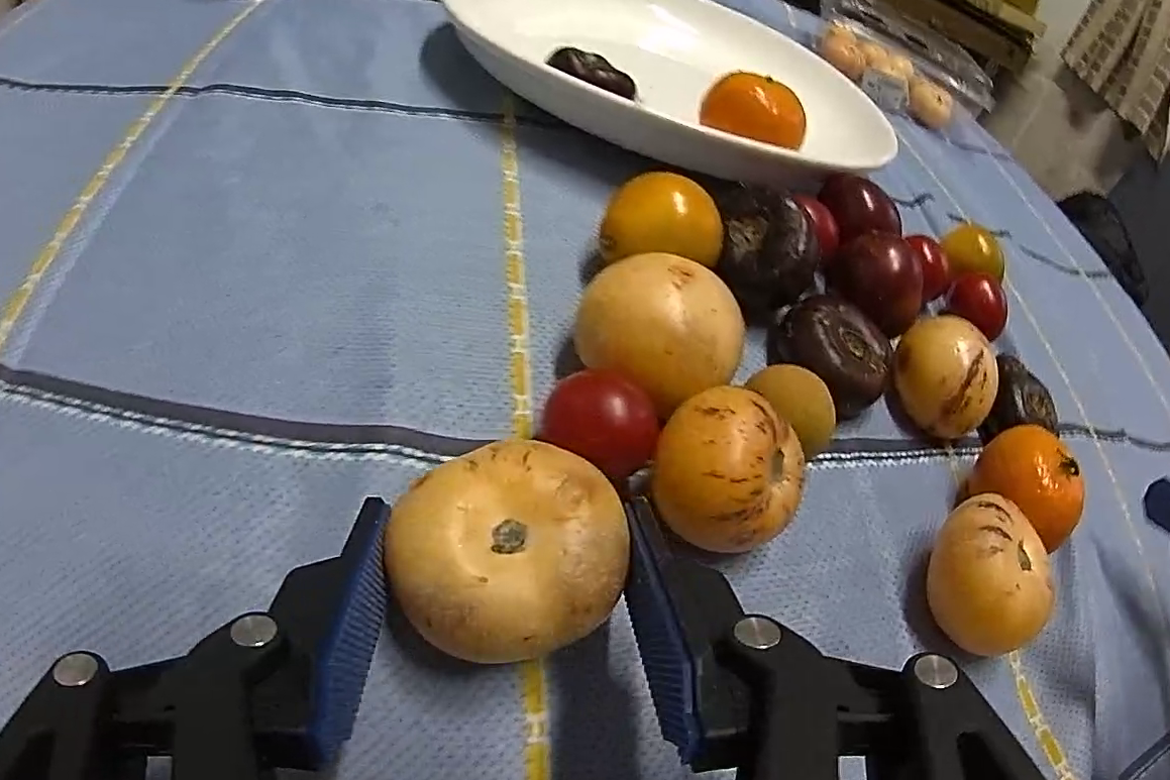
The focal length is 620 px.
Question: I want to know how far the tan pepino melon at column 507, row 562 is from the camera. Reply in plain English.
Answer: The depth is 3.9in.

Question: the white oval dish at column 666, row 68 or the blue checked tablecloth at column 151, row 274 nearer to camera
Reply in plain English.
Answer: It's the blue checked tablecloth.

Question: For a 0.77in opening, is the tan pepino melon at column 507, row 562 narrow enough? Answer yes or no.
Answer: no

